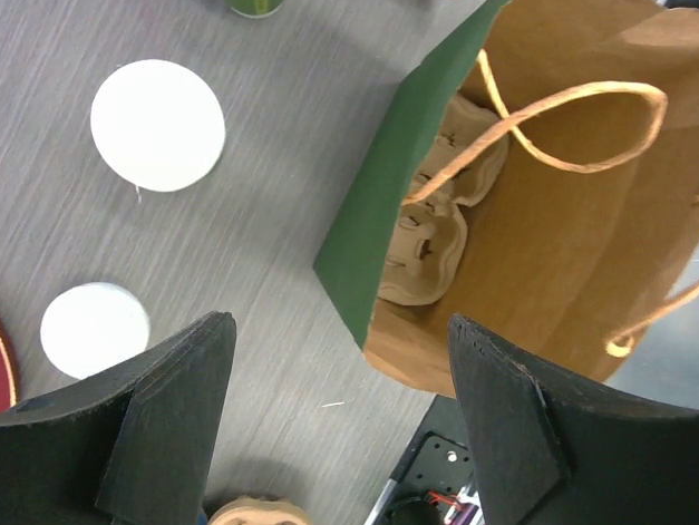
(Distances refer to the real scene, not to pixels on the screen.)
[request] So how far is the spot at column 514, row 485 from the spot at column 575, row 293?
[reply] 19.5 centimetres
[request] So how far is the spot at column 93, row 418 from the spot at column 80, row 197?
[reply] 41.2 centimetres
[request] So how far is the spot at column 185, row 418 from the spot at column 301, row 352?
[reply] 36.0 centimetres
